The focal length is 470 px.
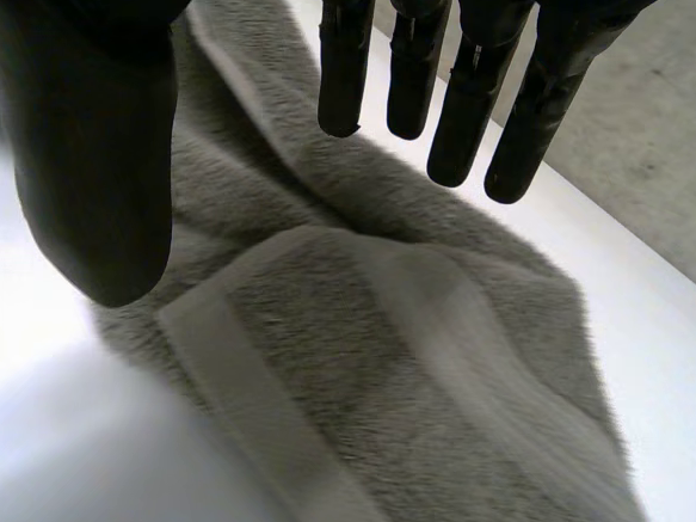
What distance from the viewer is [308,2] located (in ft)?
2.402

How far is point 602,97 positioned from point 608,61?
0.149 ft

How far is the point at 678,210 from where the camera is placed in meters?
0.622

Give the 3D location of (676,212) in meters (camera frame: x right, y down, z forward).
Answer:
(0.431, -0.064, 0.624)

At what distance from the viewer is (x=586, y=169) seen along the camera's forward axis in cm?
67.5

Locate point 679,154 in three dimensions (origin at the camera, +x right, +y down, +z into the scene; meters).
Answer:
(0.425, -0.136, 0.608)

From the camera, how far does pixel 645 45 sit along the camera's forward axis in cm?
60.3

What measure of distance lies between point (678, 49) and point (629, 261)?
0.898 feet

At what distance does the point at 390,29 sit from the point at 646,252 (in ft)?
1.746

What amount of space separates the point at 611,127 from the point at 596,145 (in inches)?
1.14

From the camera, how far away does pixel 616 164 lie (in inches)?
25.65

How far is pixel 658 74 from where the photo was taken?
60.1 cm

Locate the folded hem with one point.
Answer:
(411, 321)

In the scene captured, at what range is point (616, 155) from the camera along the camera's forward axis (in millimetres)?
649

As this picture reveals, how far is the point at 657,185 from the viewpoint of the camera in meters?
0.630
